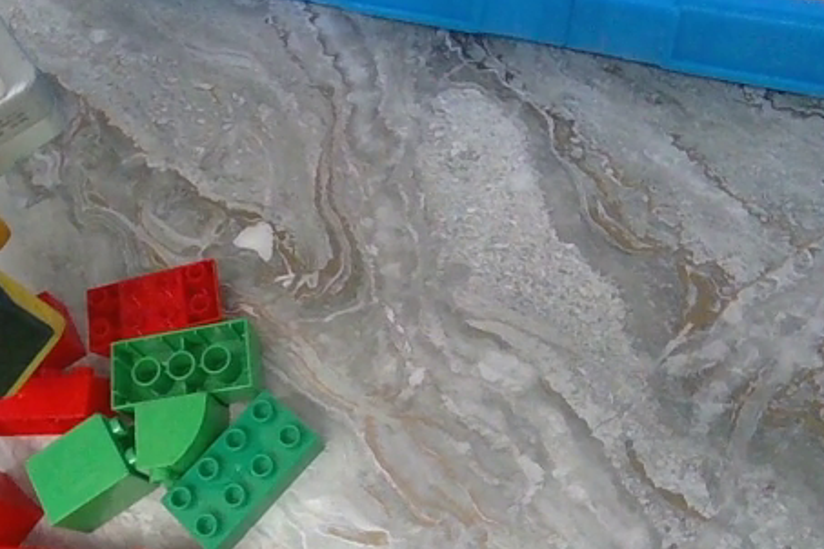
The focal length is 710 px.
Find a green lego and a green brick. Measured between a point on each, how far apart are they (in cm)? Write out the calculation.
Green lego: at (259, 457), depth ≈ 28.6 cm
Green brick: at (215, 360), depth ≈ 31.1 cm
Offset in the image plane ≈ 4.4 cm
Depth offset = 31.1 − 28.6 = 2.5 cm
Distance = √(offset in the image plane² + depth offset²) = √(4.4² + 2.5²) = 5.1 cm
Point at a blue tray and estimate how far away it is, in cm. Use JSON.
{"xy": [748, 35], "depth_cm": 28.0}
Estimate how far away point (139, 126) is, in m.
0.387
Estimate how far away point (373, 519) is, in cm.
29.1
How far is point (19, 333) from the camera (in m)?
0.256
